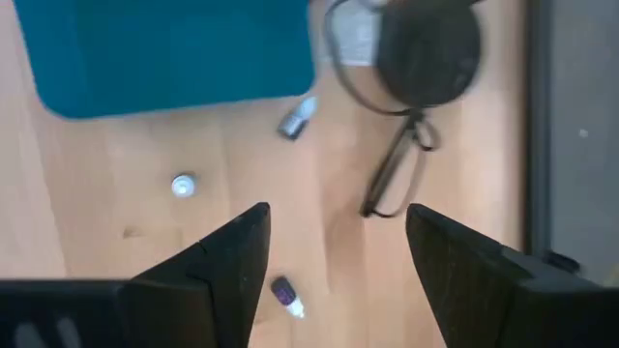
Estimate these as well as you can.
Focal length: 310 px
Comparing pixel (139, 74) with pixel (305, 183), the nearer to the camera is pixel (139, 74).
Along the camera's viewing axis, pixel (141, 140) is 0.270 m out.
The image puts pixel (140, 52) at a depth of 0.261 m.
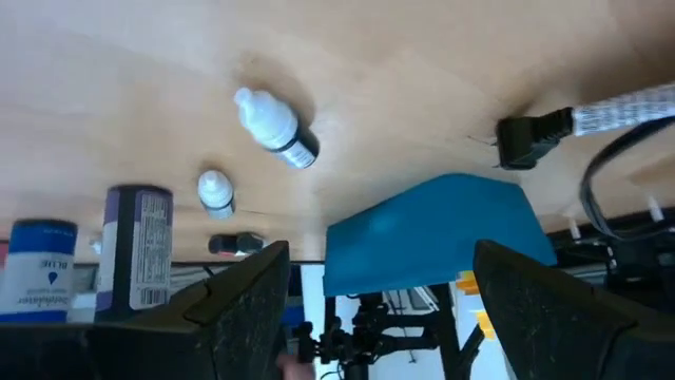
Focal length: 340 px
Comparing pixel (247, 82) with pixel (555, 322), the nearer to the camera is pixel (555, 322).
Along the camera's viewing axis, pixel (596, 217) is 0.190 m out.
The image puts pixel (184, 174) at a depth of 0.196 m.
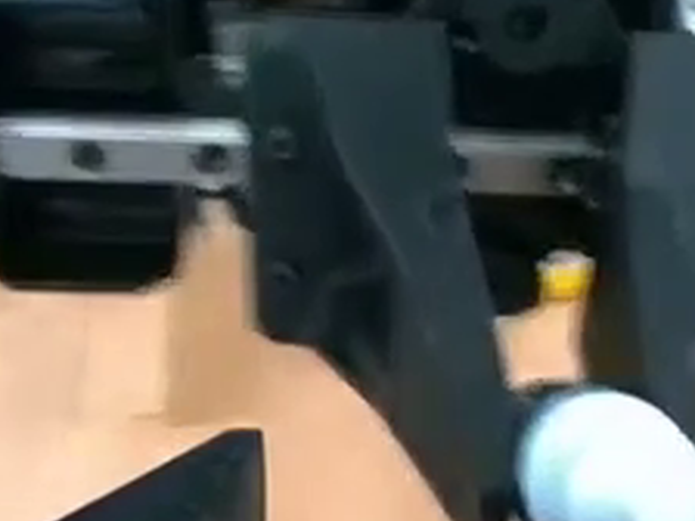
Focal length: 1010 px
Comparing pixel (330, 91) with pixel (246, 472), the nearer to the camera is pixel (246, 472).
Along the camera's viewing axis, pixel (414, 482) is 0.454 m out.
The image puts pixel (637, 510) at a depth of 0.095 m.
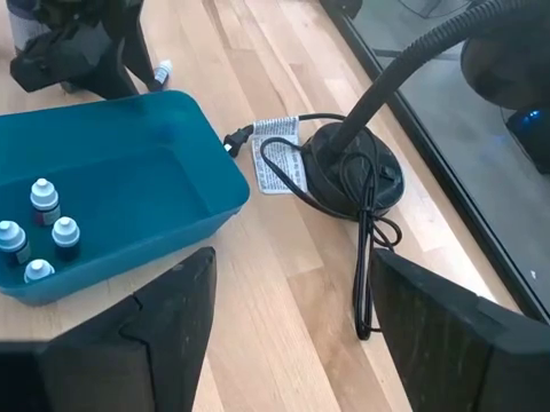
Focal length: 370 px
Comparing pixel (334, 183) with pixel (433, 110), the nearer to the camera is pixel (334, 183).
Along the camera's viewing axis, pixel (439, 288) is 0.077 m out.
The image puts pixel (507, 37) at a depth of 0.357 m.
